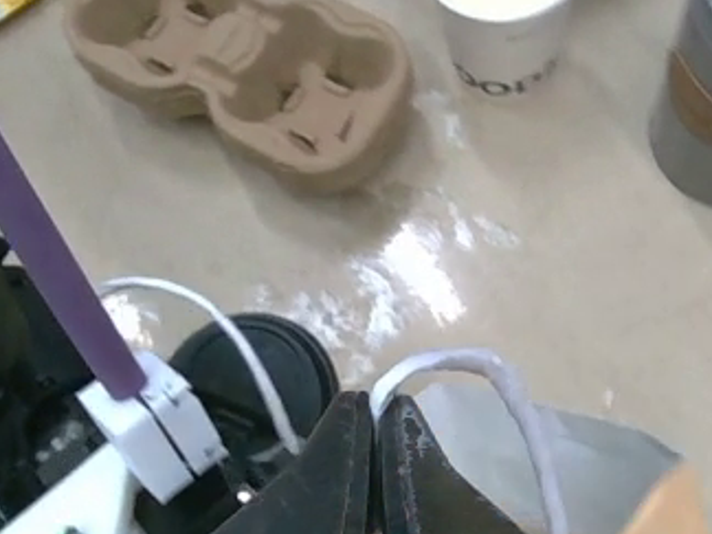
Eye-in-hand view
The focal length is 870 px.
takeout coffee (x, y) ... [256, 394]
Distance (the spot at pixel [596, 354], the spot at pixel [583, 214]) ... 8.7cm
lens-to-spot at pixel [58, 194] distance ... 58.5cm
